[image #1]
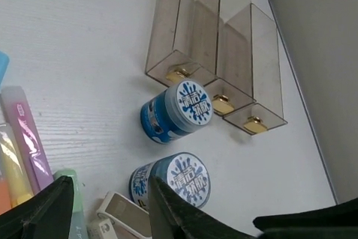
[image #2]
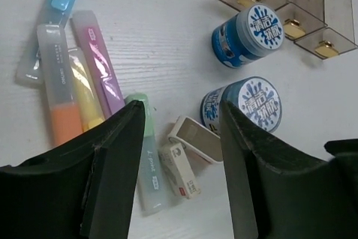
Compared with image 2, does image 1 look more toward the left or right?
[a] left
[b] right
[b] right
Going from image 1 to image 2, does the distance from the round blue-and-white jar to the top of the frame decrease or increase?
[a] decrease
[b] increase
[a] decrease
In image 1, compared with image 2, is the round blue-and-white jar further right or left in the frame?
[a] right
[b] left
[b] left
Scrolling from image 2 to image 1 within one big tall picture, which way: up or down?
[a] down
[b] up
[b] up
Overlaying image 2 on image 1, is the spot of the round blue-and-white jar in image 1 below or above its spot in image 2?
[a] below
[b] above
[a] below
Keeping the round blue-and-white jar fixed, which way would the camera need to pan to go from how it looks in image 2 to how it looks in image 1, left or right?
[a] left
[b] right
[b] right
